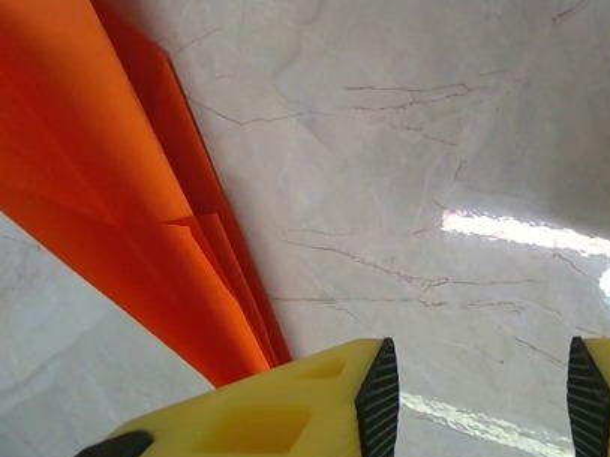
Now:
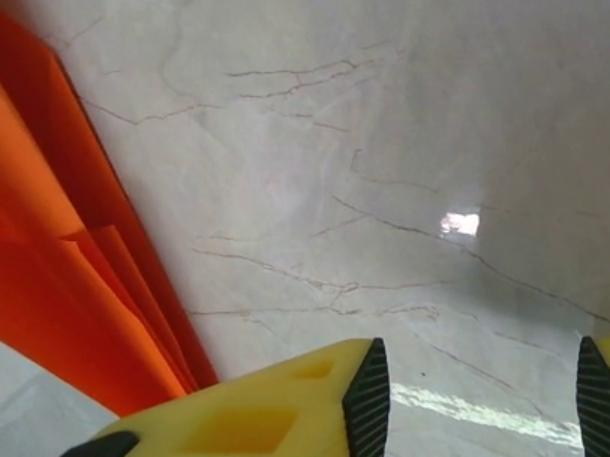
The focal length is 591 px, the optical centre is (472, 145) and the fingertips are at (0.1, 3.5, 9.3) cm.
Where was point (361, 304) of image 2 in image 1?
[449, 297]
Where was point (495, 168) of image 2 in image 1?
[592, 185]
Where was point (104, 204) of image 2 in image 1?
[204, 194]
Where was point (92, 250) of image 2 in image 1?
[199, 235]
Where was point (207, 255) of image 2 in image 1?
[298, 246]
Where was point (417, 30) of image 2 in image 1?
[534, 64]
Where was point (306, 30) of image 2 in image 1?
[426, 55]
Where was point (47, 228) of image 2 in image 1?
[152, 212]
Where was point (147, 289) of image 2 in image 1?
[242, 275]
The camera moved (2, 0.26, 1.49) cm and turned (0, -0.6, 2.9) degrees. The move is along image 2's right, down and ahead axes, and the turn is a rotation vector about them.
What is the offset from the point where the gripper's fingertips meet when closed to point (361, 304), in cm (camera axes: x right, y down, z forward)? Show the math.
In image 1: (449, 297)
Lens distortion: small
Without the rotation = (449, 297) rotated by (0, 0.6, -2.9) degrees = (463, 298)
Disparity in x = 463 - 361 = 102 px
Pixels from centre = 463 - 472 = -9 px
Depth = (focal length * move right - pixels from centre * move ahead) / disparity = (591 * 2 - (-9) * 1.49) / 102 = (1182 - (-13.41)) / 102 = 1195.41 / 102 = 11.7 cm
Right of the camera = (x - centre x) * depth / focal length = (361 - 472) * 11.7 / 591 = -2.2 cm
Down from the camera = (y - centre y) * depth / focal length = (304 - 145) * 11.7 / 591 = 3.1 cm
Offset = (right, down, depth) - fingertips = (-2.2, 3.1, 11.7) - (0.1, 3.5, 9.3) = (-2.3, -0.4, 2.4) cm
Would the fingertips close on that exact spot? no
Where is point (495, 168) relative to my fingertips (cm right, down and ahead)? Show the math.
In image 1: (592, 185)
Lens distortion: small
Without the rotation = (592, 185) rotated by (0, 0.6, -2.9) degrees = (600, 179)
Disparity in x = 600 - 495 = 105 px
Pixels from centre = 600 - 472 = 128 px
Depth = (focal length * move right - pixels from centre * move ahead) / disparity = (591 * 2 - 128 * 1.49) / 105 = (1182 - 190.72) / 105 = 991.28 / 105 = 9.4 cm
Right of the camera = (x - centre x) * depth / focal length = (495 - 472) * 9.4 / 591 = 0.4 cm
Down from the camera = (y - centre y) * depth / focal length = (168 - 145) * 9.4 / 591 = 0.4 cm
Offset = (right, down, depth) - fingertips = (0.4, 0.4, 9.4) - (0.1, 3.5, 9.3) = (0.3, -3.1, 0.1) cm
Would the fingertips close on that exact spot? no
